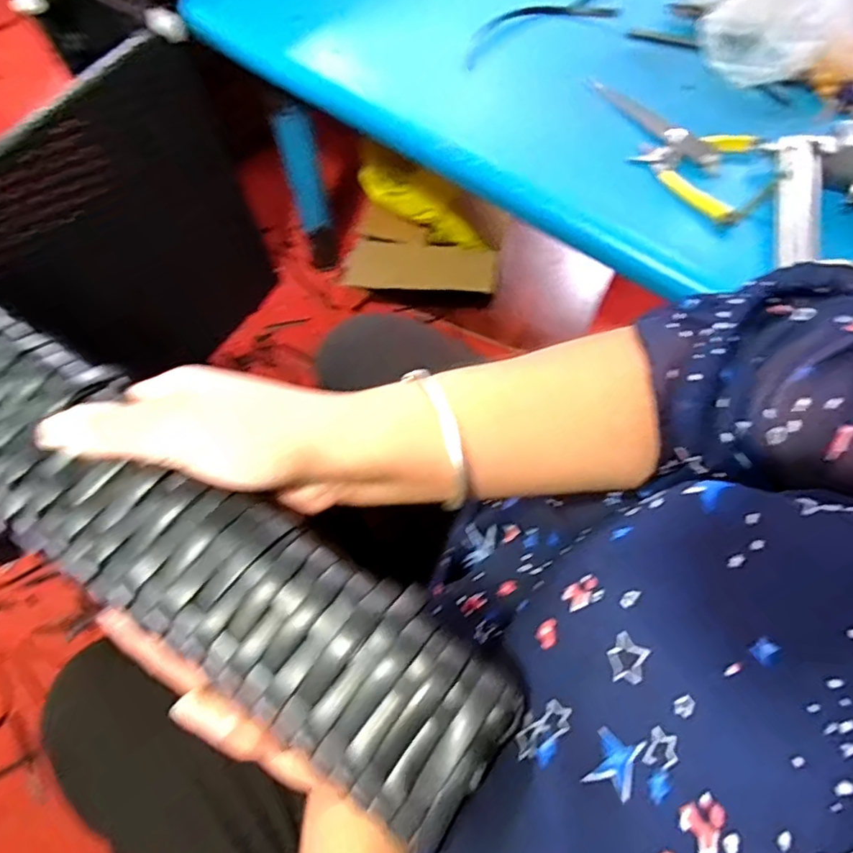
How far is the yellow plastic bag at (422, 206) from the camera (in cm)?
104.9
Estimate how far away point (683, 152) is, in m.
0.605
